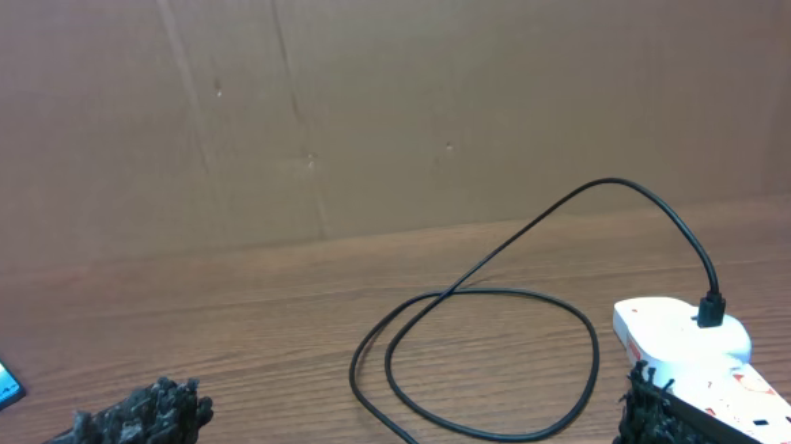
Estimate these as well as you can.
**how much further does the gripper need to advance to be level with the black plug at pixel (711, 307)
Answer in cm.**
~16.7 cm

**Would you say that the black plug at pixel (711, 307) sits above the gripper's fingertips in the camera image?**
yes

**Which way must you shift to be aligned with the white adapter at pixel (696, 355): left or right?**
right

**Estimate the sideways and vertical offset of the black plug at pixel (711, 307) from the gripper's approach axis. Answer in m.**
right 0.190 m, down 0.083 m

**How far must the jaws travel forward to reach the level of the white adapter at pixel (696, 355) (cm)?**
~15.0 cm

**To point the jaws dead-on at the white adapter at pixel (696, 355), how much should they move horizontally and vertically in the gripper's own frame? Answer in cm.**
right 17.6 cm, down 10.7 cm

